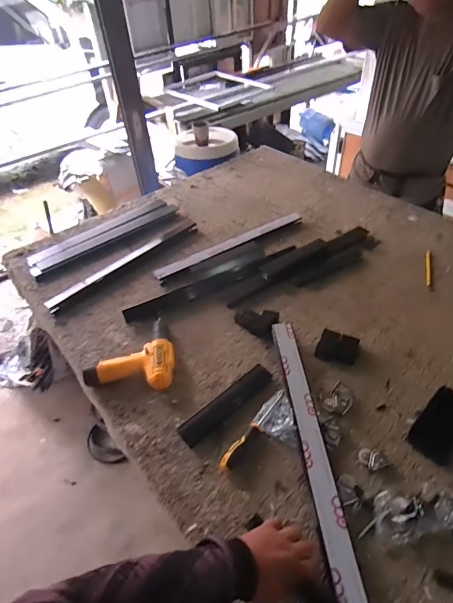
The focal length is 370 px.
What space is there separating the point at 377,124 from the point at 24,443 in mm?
1877

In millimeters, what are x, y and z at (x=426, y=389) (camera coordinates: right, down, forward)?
(429, 188, 791)

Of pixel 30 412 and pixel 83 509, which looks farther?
pixel 30 412

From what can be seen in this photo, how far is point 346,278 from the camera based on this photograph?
1.066 metres

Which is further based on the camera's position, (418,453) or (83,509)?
(83,509)

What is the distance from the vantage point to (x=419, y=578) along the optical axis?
1.859ft

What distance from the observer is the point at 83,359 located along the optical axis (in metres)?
0.895

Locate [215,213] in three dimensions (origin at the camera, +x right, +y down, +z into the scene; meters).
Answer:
(-0.041, -0.322, 1.346)

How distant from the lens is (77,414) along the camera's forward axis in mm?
1639

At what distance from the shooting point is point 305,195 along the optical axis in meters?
1.405

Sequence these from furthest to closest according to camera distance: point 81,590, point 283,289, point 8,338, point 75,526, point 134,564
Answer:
point 8,338, point 75,526, point 283,289, point 134,564, point 81,590

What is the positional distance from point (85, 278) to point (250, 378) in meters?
0.617

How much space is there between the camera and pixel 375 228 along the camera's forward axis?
121.3 cm

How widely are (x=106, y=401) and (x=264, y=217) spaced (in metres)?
0.817

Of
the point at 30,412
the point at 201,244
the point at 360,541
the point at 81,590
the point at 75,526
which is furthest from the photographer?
the point at 30,412

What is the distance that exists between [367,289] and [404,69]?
0.721m

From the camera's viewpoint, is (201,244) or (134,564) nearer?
(134,564)

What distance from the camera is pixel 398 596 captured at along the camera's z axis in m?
0.549

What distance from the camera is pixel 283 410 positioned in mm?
764

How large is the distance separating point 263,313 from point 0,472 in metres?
1.341

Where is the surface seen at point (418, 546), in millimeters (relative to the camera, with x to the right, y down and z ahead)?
(313, 399, 599)

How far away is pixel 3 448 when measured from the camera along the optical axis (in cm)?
157.1

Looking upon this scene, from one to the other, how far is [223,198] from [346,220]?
470 millimetres
